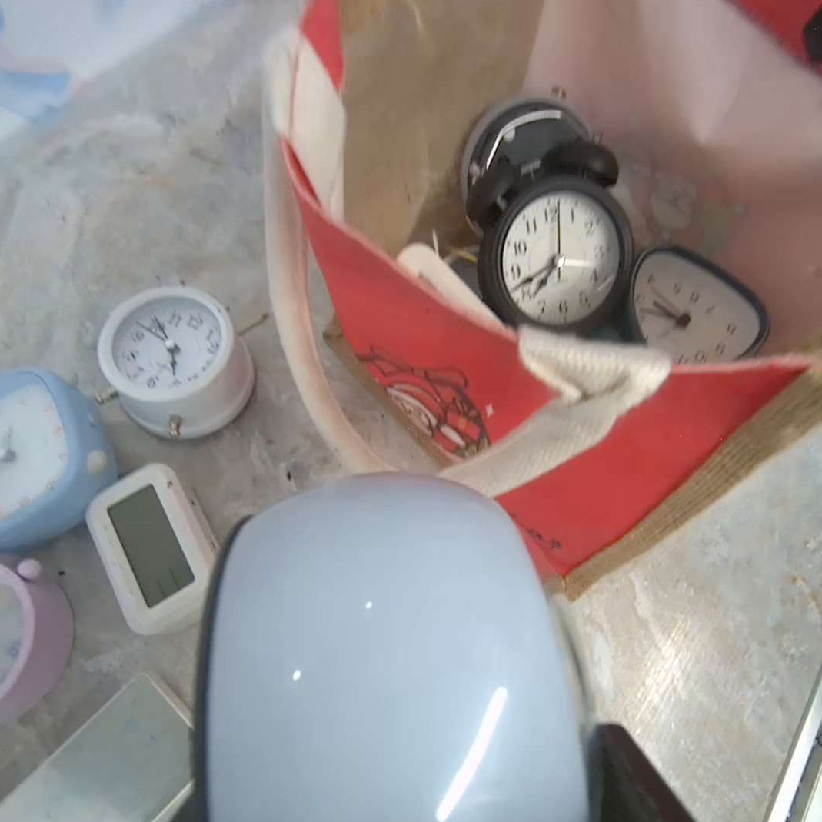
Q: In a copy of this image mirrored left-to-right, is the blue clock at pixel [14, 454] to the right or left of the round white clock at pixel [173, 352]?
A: right
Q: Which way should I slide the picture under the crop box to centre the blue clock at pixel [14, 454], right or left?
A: right
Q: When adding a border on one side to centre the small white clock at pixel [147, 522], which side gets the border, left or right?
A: left
